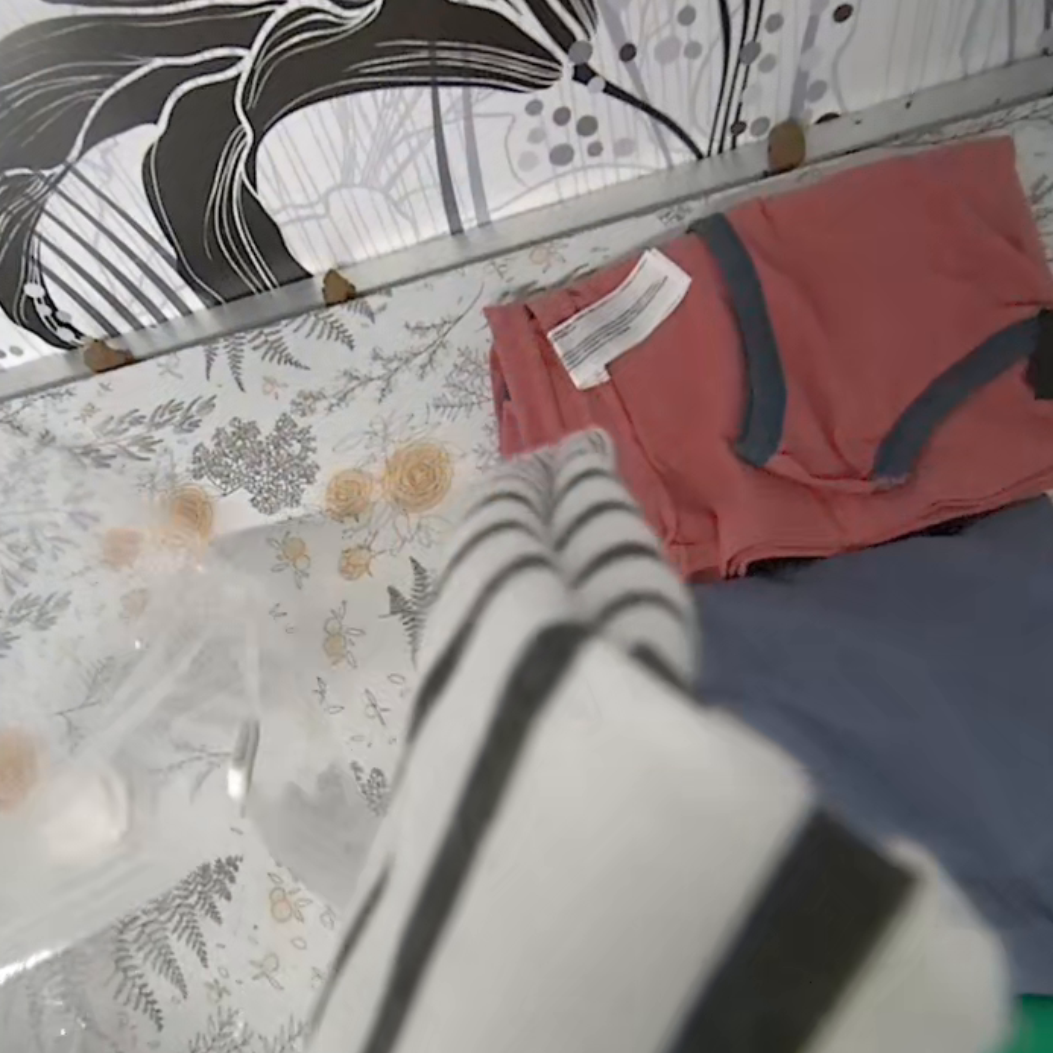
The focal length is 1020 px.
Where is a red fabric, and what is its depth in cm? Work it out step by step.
Position in the image: (901, 259)
Endpoints: (744, 205), (856, 547)
Apparent size = sqrt((856 - 744)**2 + (547 - 205)**2) = 360 px
Physical size ~ 17.6 cm
Depth = focal length * physical size / apparent size = 1020 * 17.6 / 360 = 49.9 cm
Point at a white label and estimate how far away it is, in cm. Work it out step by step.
Position in the image: (619, 322)
Endpoints: (564, 365), (681, 269)
Apparent size = sqrt((681 - 564)**2 + (365 - 269)**2) = 151 px
Physical size ~ 7.6 cm
Depth = focal length * physical size / apparent size = 1020 * 7.6 / 151 = 51.3 cm
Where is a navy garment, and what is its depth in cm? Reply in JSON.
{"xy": [932, 664], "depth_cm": 42.5}
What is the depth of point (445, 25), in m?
0.51
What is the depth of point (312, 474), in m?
0.59
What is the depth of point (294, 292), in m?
0.65
